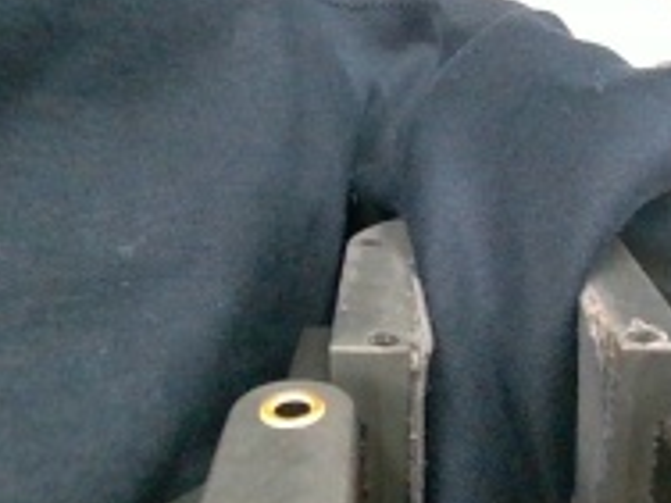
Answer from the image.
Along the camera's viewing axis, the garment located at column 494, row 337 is 8.6 centimeters out.
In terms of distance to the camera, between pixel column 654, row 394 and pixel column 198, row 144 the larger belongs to pixel column 198, row 144.
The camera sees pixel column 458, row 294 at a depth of 8.8 centimeters.
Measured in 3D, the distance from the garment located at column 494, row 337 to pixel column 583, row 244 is 1.4 centimeters.
